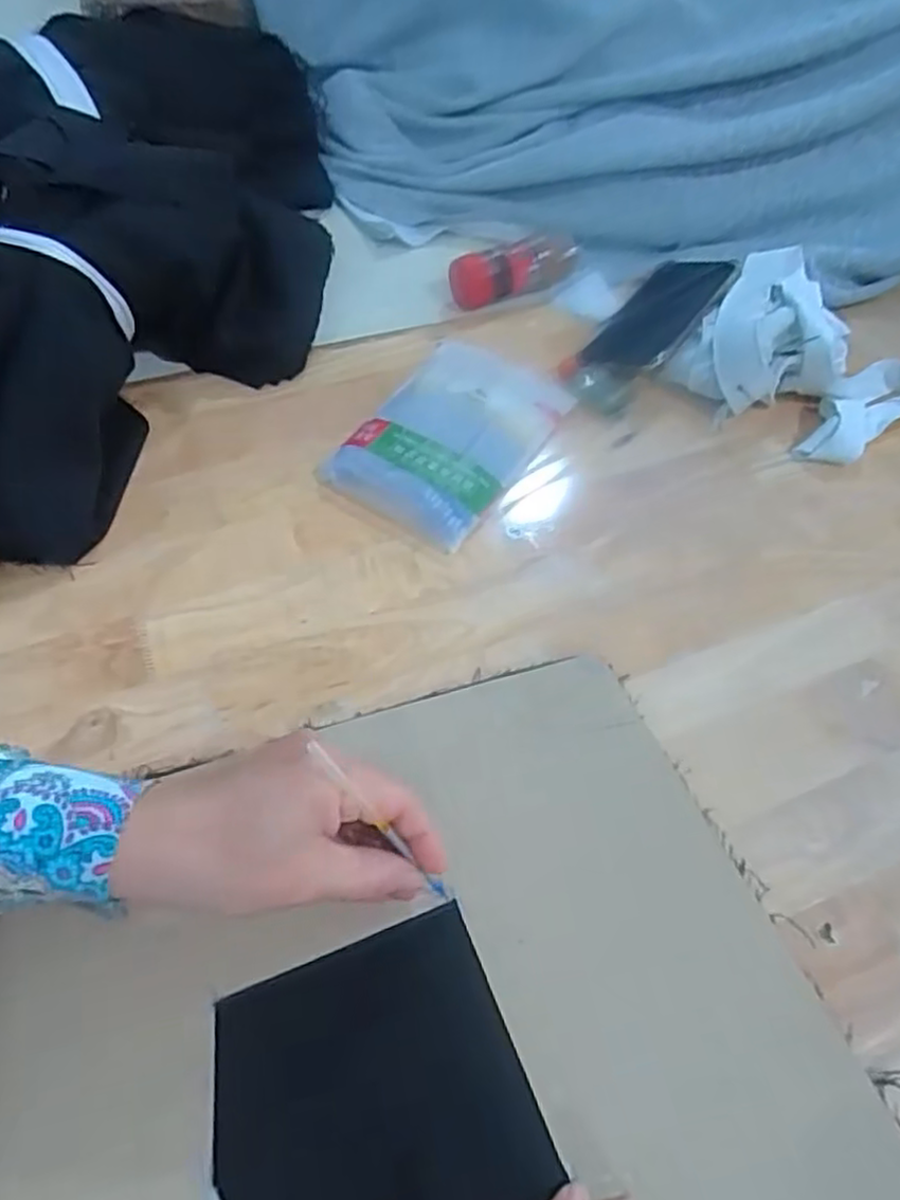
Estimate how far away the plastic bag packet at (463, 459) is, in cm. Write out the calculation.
Edges: (515, 363), (381, 514)
True size parallel to the image plane ≈ 14.3 cm
Size in pixels = √((515 − 381)² + (514 − 363)²) = 202 px
Focal length ≈ 740 px
Depth = focal length × true size ÷ size in pixels = 740 × 14.3 ÷ 202 = 52.4 cm
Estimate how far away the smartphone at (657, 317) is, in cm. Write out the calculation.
Edges: (580, 365), (734, 264)
True size parallel to the image plane ≈ 14.5 cm
Size in pixels = √((734 − 580)² + (365 − 264)²) = 184 px
Depth = focal length × true size ÷ size in pixels = 740 × 14.5 ÷ 184 = 58.3 cm
